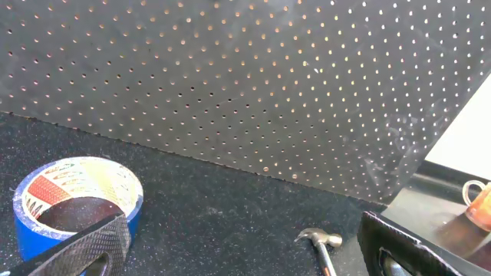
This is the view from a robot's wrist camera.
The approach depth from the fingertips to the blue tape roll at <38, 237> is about 0.04 metres.
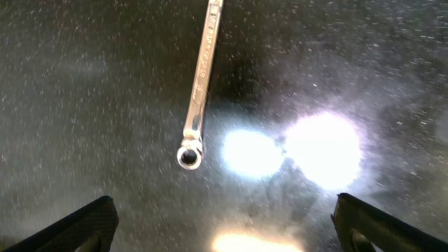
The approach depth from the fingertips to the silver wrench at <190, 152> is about 0.10 metres.
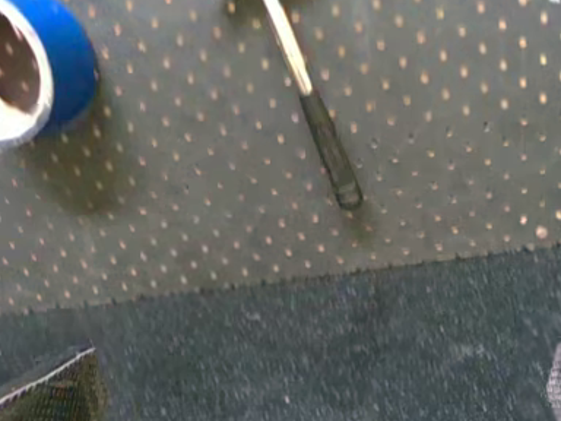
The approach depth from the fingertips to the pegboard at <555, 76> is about 0.24 metres.
